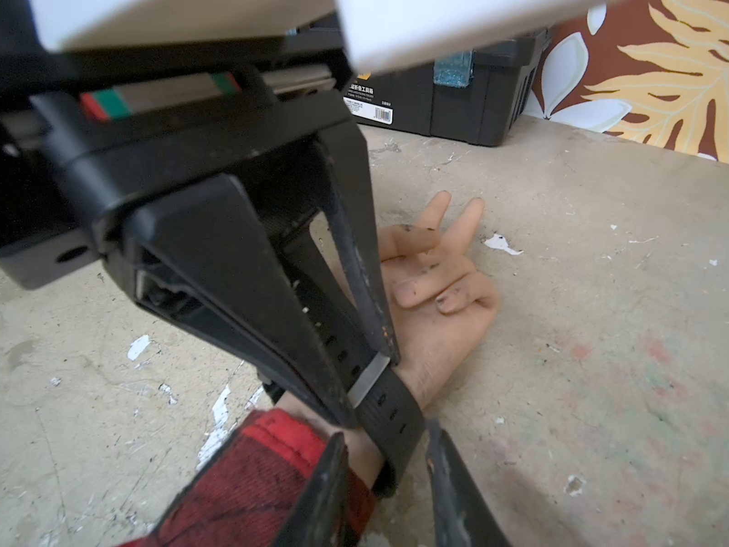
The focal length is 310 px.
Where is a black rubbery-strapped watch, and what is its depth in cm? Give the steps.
Pixel: (386, 405)
Edges: (374, 358), (403, 472)
Size in pixels = √((403 - 374)² + (472 - 358)²) = 118 px
Physical size ≈ 4.0 cm
Distance from the camera = focal length · physical size / size in pixels = 310 · 4.0 / 118 = 10.5 cm
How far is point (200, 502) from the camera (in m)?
0.085
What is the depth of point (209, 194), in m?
0.063
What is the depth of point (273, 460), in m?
0.091
